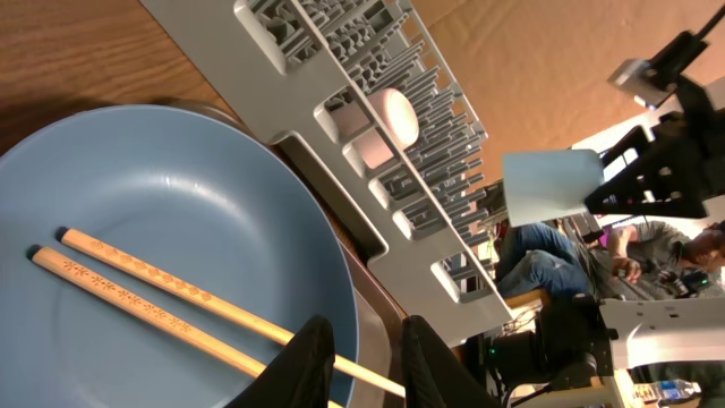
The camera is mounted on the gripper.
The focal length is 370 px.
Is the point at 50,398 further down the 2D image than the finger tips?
Yes
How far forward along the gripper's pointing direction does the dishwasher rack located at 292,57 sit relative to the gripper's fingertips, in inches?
About 9.5 inches
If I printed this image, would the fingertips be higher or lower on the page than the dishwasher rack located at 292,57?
Lower
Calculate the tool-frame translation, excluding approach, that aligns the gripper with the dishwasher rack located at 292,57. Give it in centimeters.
5.7 centimeters to the left, then 4.9 centimeters up
